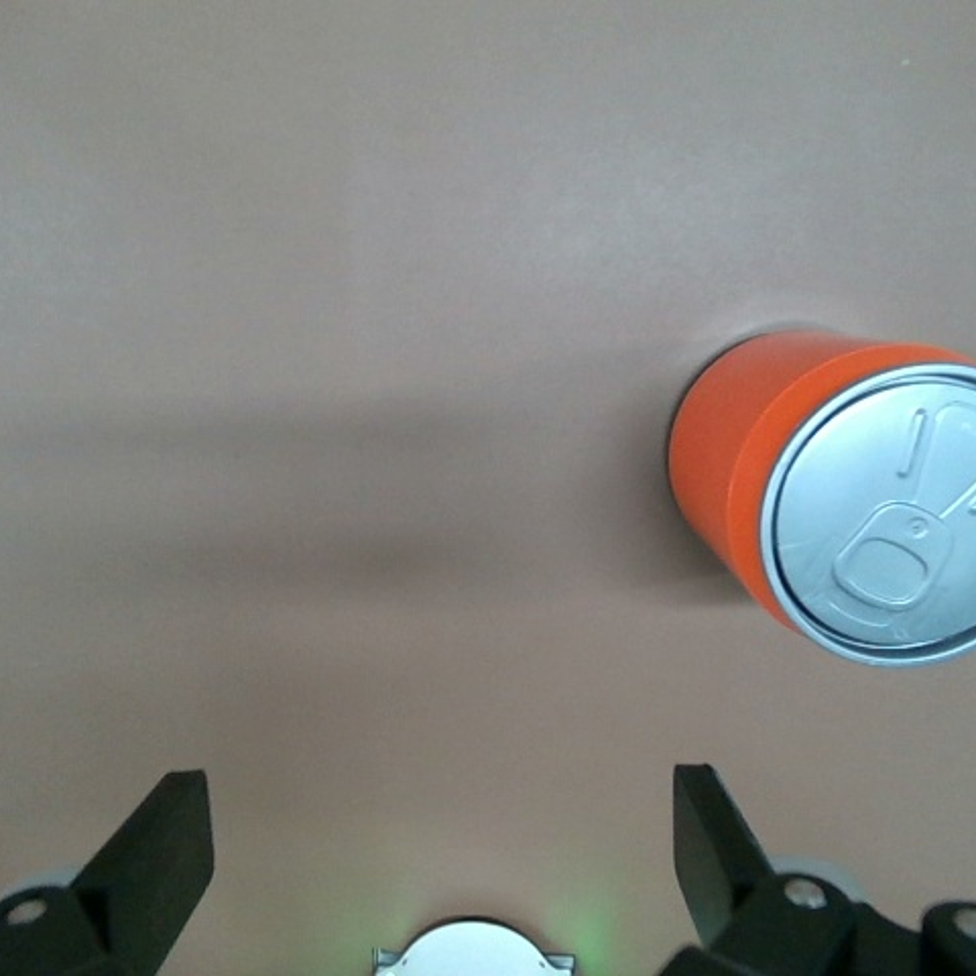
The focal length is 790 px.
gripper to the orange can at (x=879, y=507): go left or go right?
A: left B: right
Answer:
B
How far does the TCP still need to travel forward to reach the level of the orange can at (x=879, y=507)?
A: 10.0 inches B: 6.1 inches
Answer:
A
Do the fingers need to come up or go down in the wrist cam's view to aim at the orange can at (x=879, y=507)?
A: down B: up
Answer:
B
